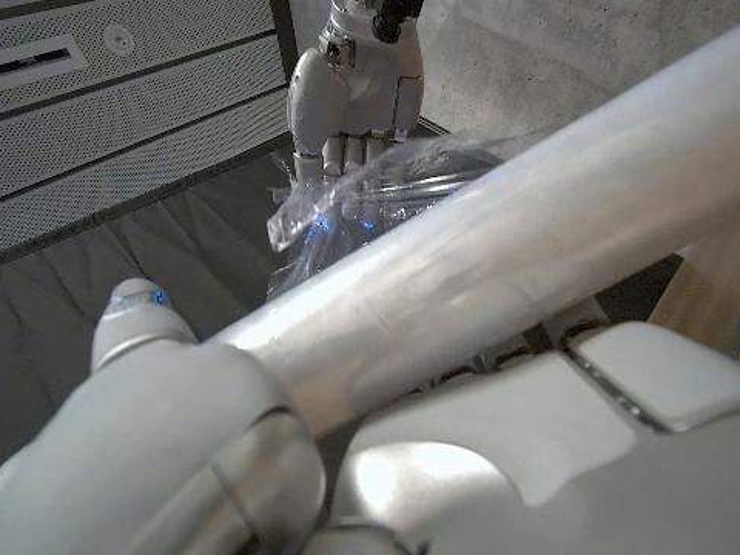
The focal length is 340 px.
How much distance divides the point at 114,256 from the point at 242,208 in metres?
0.207

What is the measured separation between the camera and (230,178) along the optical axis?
732mm

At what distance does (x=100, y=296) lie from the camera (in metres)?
0.558

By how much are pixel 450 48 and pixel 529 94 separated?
253 mm

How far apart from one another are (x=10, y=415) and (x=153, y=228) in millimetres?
297

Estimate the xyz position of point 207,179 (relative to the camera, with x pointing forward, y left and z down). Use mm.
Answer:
(724, 315, -177)

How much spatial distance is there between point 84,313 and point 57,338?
0.131ft

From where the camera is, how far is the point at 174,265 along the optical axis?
599mm

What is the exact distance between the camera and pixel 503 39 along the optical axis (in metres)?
0.807

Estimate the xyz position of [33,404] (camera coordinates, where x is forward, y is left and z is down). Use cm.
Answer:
(46.9, 41.0, 14.5)

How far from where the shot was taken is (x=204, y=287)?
57.9 centimetres

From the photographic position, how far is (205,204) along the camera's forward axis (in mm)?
683

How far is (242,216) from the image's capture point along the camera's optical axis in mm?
674

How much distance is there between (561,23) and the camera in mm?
702

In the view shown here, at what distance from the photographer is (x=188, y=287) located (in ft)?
1.893

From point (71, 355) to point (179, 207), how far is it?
0.905 ft

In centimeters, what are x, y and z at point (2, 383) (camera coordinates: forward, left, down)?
(48.2, 45.5, 12.3)

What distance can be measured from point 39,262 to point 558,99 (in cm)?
103.0
